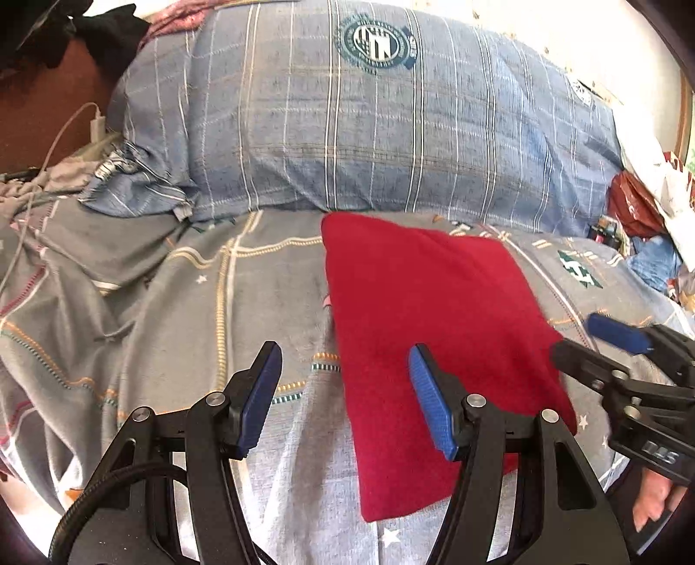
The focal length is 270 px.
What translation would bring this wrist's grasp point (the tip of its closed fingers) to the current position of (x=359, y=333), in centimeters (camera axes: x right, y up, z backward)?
(0.9, 0.4, -3.6)

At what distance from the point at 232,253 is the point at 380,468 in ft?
0.993

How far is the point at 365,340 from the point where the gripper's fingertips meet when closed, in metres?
0.034

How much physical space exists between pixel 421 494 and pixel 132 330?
0.910 ft

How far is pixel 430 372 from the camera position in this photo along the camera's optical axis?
0.292ft

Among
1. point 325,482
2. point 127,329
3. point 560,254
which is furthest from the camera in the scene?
point 560,254

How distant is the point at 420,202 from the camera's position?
0.465 metres

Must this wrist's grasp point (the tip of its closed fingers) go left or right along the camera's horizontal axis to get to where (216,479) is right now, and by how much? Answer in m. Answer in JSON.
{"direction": "left", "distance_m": 0.029}

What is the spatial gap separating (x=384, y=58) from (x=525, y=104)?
0.322 metres

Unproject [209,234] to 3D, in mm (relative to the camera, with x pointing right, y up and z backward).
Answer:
(-190, 71, -336)

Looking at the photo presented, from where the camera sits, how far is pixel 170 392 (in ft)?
0.586

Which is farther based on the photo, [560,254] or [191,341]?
[560,254]

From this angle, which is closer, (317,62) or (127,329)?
(127,329)

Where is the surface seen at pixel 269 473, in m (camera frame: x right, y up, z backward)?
(-0.053, -0.132, -0.147)

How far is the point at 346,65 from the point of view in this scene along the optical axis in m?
0.350

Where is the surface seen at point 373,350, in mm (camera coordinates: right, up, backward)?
(18, -39, -157)

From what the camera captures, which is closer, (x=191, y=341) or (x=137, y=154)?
(x=191, y=341)

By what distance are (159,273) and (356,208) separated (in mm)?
342

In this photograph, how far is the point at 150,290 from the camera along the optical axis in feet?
0.783

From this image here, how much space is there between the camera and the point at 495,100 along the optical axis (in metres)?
0.379

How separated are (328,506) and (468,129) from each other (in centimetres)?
57.4

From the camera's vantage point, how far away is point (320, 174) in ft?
1.380

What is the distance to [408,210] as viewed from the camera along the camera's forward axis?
1.561ft

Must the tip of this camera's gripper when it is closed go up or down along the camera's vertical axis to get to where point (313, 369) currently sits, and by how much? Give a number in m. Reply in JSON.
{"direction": "down", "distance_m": 0.030}

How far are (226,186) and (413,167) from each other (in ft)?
1.089

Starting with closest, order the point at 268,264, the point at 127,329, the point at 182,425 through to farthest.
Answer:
1. the point at 182,425
2. the point at 127,329
3. the point at 268,264

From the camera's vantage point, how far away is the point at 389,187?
1.460ft
